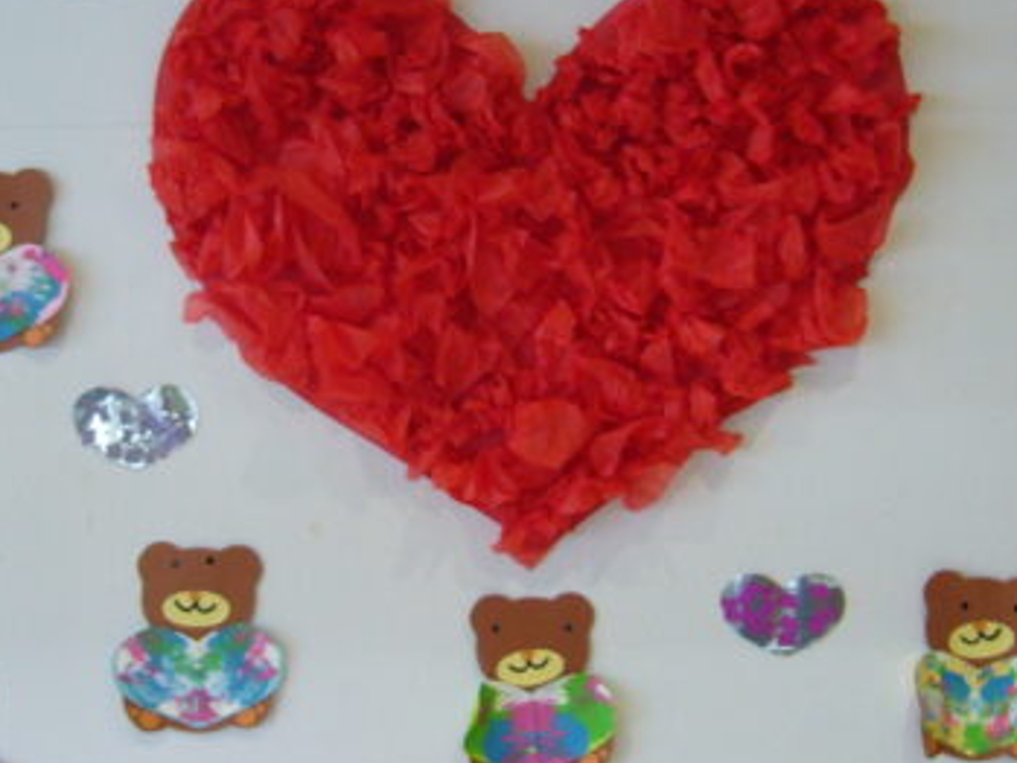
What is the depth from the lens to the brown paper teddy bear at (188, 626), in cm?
233.3
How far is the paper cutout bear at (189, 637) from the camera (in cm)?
233.3
